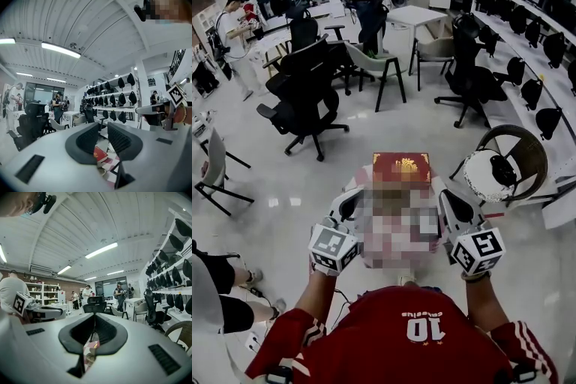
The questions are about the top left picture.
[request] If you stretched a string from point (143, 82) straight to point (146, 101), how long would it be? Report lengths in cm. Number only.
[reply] 53.6
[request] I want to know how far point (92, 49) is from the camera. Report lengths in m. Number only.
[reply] 1.598
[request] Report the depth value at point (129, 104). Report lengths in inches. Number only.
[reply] 101.1
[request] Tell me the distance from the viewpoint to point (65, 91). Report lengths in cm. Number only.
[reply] 432.6
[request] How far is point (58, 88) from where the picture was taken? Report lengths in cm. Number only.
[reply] 432.5
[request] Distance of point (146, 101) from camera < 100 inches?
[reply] yep
